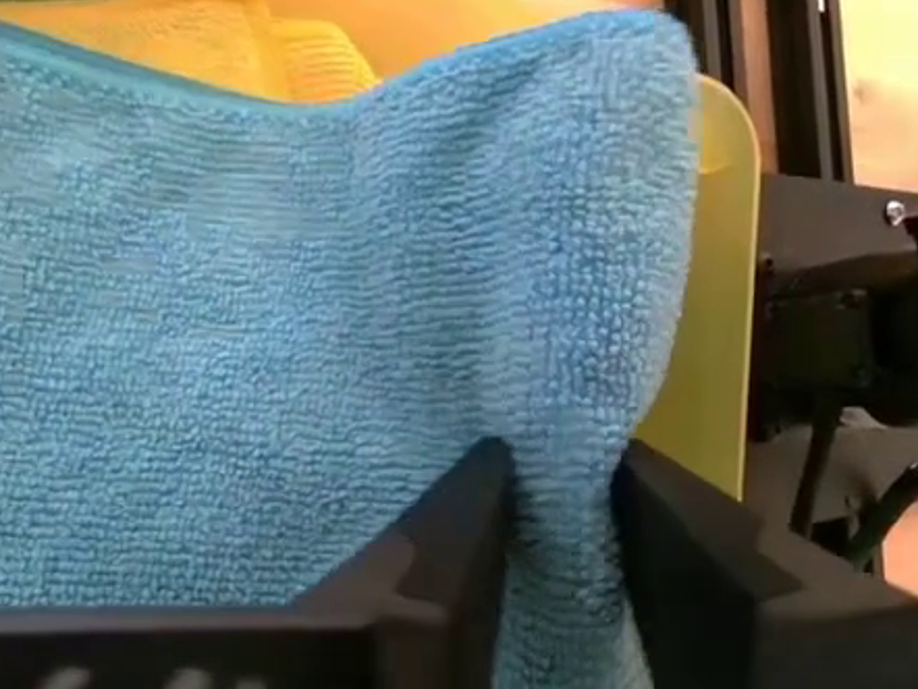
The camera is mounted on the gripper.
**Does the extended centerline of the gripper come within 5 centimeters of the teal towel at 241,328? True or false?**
false

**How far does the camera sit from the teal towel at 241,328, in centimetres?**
13.3 centimeters

